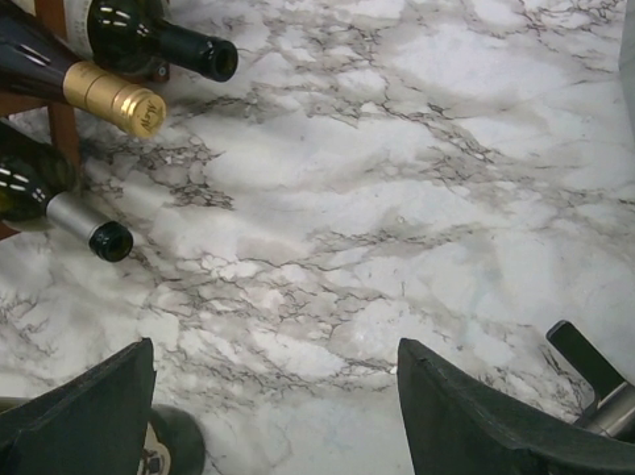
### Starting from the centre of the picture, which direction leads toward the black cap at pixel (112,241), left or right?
Left.

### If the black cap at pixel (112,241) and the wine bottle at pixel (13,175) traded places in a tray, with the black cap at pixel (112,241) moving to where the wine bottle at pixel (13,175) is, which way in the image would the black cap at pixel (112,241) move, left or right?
Left.

